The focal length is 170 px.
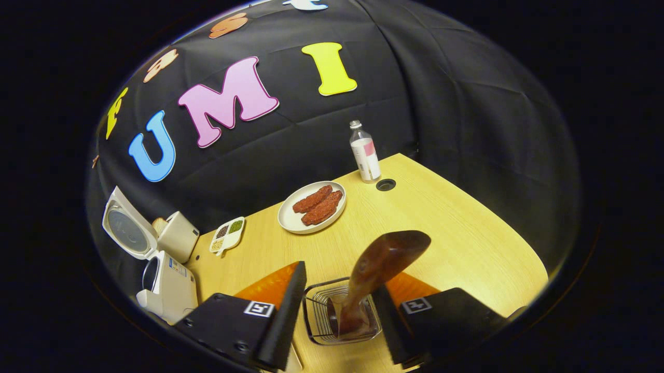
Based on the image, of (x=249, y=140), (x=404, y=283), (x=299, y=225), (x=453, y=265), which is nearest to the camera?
(x=404, y=283)

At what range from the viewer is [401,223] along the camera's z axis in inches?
11.74

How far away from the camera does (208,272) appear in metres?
0.336

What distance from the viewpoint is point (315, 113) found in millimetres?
534

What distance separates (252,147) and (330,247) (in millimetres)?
468

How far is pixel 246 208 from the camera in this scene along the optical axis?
63.4cm

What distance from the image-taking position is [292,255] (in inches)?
12.97

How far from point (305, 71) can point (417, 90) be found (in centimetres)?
47.0

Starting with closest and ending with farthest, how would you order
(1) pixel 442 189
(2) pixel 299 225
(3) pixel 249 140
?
1. (1) pixel 442 189
2. (2) pixel 299 225
3. (3) pixel 249 140

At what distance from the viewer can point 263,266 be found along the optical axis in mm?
322

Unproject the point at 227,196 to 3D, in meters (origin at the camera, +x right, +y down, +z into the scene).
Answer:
(-0.427, 0.022, 0.584)

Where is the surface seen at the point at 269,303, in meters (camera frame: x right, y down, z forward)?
(-0.037, 0.075, 0.071)

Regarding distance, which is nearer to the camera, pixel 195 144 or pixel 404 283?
pixel 404 283

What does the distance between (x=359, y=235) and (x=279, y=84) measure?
591 millimetres

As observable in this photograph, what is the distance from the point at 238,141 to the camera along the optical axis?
0.499 meters

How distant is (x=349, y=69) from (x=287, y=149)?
1.449ft

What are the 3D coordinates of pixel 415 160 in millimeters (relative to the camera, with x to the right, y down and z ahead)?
(428, -182, 764)

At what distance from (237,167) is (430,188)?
2.064ft

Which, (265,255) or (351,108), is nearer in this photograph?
(265,255)

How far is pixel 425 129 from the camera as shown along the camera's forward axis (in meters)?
0.618

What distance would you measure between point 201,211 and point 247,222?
0.311 metres

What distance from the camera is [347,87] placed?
1.672 ft

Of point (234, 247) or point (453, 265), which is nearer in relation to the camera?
point (453, 265)
